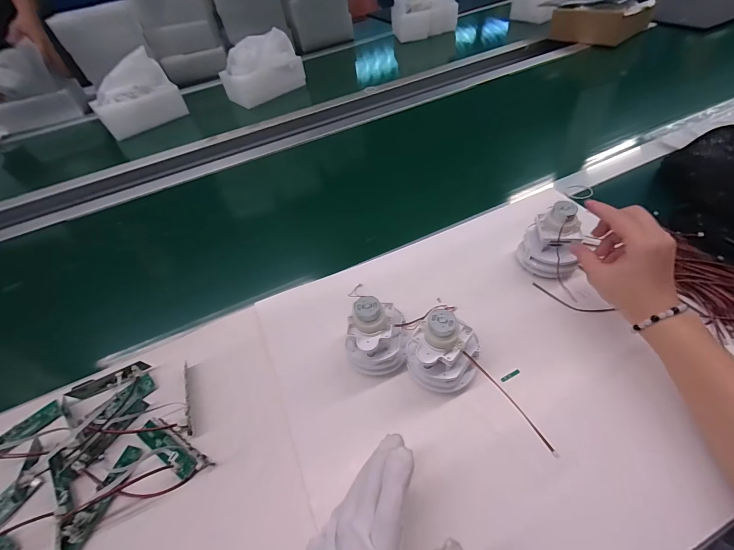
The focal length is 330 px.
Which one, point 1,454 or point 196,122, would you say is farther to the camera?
point 196,122

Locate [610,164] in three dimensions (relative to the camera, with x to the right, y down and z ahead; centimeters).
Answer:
(42.2, -19.3, 57.6)

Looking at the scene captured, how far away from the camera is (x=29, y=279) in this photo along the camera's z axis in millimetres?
762

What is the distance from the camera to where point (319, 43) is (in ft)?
4.059

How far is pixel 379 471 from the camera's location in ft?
0.788

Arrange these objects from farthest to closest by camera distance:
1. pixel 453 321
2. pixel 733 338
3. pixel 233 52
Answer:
1. pixel 233 52
2. pixel 733 338
3. pixel 453 321

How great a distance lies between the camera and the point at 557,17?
90.3 centimetres

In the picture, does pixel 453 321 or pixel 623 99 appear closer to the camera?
pixel 453 321

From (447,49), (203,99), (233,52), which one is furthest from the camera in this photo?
(447,49)

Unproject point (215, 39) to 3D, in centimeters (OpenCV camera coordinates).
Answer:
(-55.5, -86.0, 121.3)

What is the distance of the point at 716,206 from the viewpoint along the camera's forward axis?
0.403m

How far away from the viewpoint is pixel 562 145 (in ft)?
4.220

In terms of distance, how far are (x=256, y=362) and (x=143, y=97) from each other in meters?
0.921

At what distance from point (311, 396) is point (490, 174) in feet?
4.588

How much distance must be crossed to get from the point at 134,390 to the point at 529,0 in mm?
1446

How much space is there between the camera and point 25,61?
943 mm

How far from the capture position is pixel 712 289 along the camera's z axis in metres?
0.359

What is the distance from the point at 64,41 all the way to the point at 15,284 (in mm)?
767

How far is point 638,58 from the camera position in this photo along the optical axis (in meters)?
0.976

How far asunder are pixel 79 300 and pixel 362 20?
1.593 meters

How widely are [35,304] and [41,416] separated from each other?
0.691m

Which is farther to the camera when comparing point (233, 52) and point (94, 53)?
point (94, 53)

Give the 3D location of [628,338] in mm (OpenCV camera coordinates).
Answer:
(272, 66, 345)
